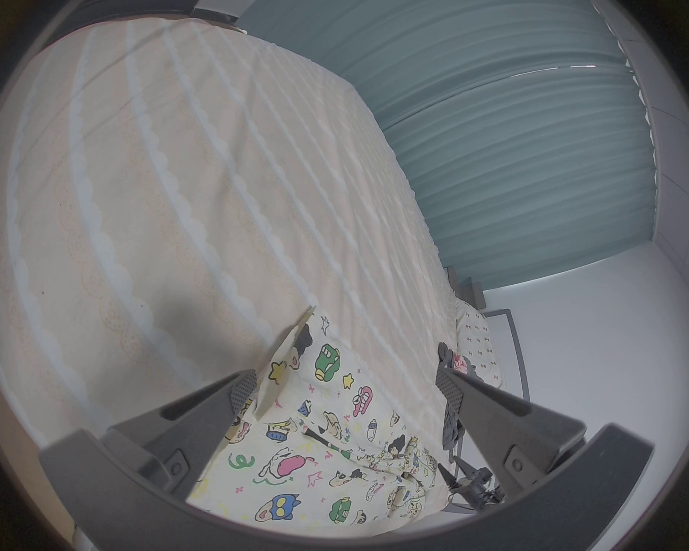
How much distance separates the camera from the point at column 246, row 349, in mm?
161mm.
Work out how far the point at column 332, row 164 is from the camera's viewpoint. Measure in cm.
37.7cm.
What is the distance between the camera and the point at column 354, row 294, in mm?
323mm.
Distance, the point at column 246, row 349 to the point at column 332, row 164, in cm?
38.1cm.
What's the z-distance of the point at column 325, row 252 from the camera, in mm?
290mm.
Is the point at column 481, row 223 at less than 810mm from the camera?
No.
